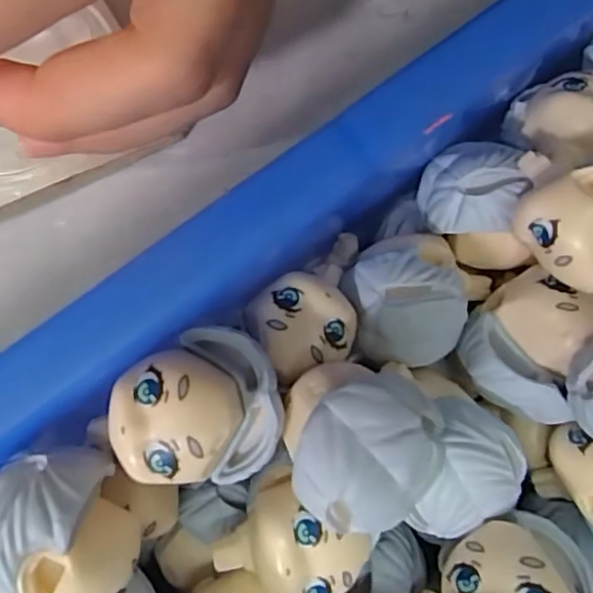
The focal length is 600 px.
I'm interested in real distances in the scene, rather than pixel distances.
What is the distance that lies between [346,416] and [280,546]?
2.7 centimetres

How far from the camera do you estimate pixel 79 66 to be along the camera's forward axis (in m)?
0.09

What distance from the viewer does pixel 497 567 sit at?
0.337ft

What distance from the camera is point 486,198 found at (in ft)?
0.36

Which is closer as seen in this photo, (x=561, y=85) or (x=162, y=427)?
(x=162, y=427)

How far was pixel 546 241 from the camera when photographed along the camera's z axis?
0.10 meters

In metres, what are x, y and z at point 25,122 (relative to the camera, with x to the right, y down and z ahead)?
(-0.048, -0.031, 0.098)

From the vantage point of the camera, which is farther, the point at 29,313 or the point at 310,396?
the point at 29,313

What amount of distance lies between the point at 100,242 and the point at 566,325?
10.7 centimetres

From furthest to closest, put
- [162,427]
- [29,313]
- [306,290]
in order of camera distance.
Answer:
[29,313]
[306,290]
[162,427]

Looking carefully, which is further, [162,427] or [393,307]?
[393,307]

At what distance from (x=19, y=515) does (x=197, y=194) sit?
92 millimetres

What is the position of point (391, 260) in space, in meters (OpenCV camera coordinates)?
(0.017, -0.007, 0.111)

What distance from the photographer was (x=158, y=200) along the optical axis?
0.15 meters

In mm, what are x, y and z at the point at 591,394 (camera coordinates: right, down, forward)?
(44, 14, 98)

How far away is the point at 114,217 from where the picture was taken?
152mm

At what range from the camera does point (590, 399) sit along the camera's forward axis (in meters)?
0.10

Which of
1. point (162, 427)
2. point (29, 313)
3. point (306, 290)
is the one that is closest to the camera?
point (162, 427)

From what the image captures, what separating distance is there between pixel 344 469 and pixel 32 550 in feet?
0.14

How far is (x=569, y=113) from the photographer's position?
0.371 ft

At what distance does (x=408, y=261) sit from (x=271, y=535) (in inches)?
2.02

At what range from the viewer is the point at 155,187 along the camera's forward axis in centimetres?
15.4

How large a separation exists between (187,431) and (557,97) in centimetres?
9.0
